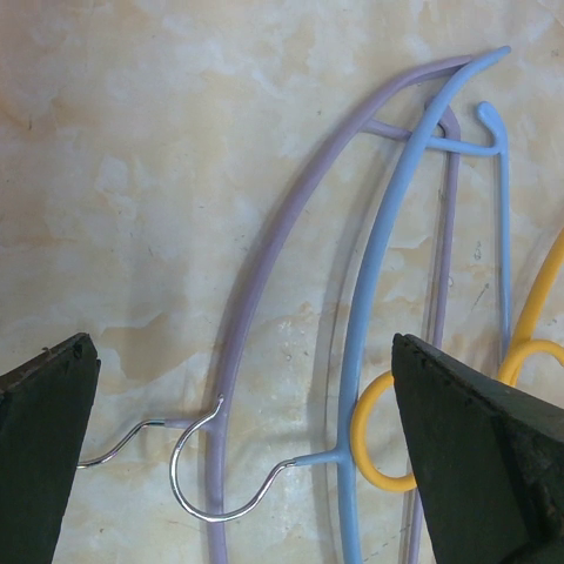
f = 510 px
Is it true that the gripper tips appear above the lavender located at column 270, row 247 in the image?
no

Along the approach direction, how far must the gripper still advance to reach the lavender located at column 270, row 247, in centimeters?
approximately 8.7cm

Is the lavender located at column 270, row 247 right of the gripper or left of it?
right

